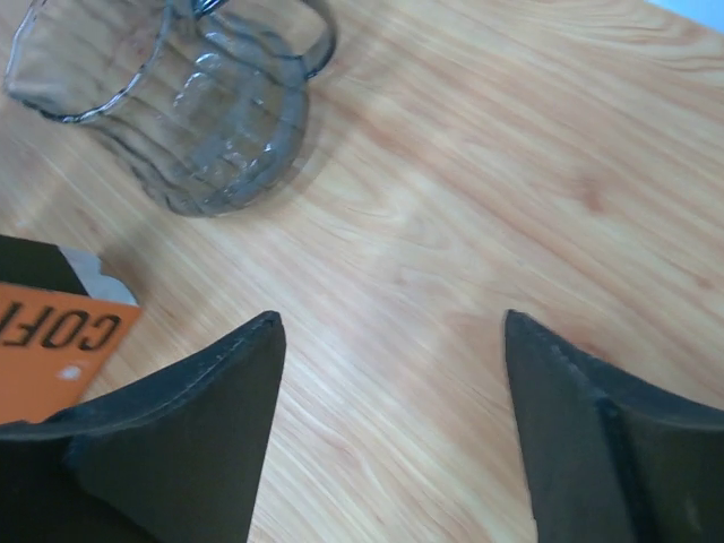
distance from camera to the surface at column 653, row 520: 2.5 in
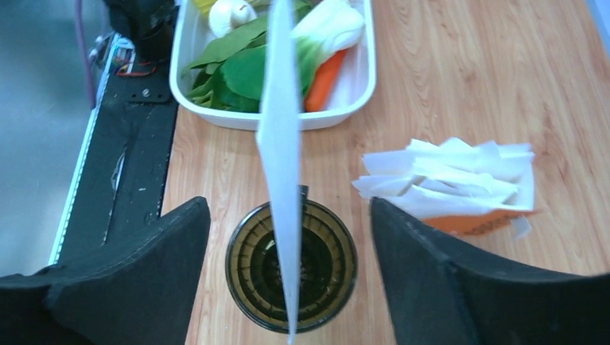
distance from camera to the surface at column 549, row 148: 20.2 in
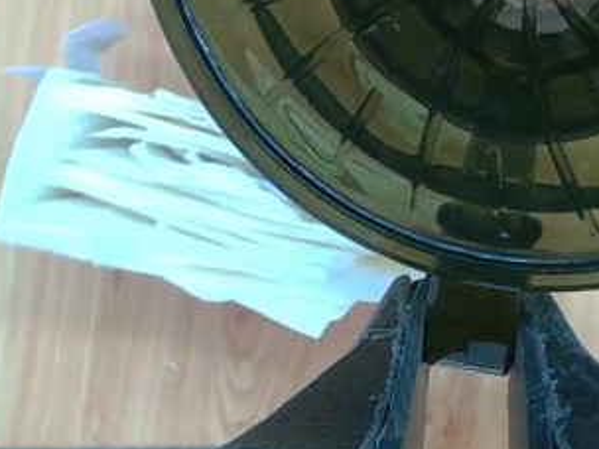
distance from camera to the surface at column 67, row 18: 18.4 in
